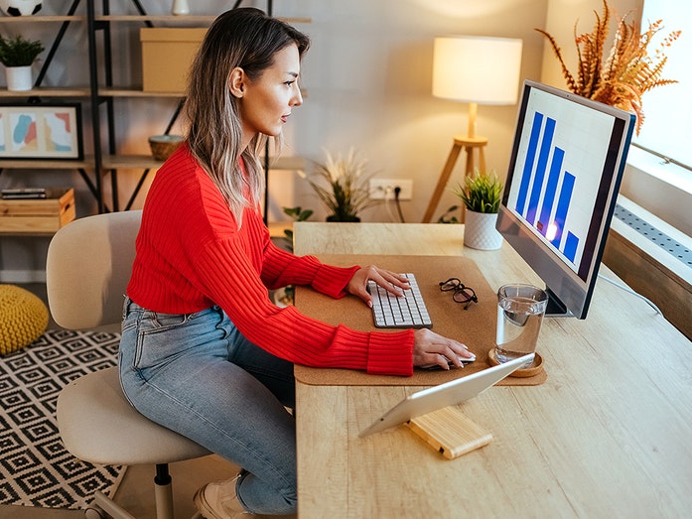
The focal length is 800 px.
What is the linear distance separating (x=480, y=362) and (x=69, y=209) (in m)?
2.56

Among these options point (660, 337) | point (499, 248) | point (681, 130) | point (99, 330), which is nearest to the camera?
point (660, 337)

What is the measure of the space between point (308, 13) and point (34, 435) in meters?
2.00

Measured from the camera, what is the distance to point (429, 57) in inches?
136

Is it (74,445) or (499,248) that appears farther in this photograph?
(499,248)

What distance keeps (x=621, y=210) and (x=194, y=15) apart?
6.25ft

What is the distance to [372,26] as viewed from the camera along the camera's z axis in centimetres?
340

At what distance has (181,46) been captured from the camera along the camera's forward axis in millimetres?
3162

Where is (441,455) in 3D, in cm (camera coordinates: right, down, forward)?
(13, 26, 107)

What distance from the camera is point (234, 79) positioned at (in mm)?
1484

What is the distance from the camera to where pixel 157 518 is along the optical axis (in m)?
1.91

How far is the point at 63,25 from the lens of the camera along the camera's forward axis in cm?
334

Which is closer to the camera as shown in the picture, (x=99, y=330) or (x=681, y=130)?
(x=681, y=130)

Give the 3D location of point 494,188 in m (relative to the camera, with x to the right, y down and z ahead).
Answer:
(0.37, -0.18, 1.95)

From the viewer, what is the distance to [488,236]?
6.45 ft

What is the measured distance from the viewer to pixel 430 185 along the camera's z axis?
3632 mm

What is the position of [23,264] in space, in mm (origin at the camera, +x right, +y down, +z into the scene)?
(-1485, 23, 3689)

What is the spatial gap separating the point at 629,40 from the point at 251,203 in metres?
1.11

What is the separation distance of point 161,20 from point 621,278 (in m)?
2.09

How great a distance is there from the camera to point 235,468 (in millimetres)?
2311

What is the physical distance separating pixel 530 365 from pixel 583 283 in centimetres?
18

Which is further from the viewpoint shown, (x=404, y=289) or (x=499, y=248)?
(x=499, y=248)

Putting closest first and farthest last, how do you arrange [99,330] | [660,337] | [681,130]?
1. [660,337]
2. [681,130]
3. [99,330]
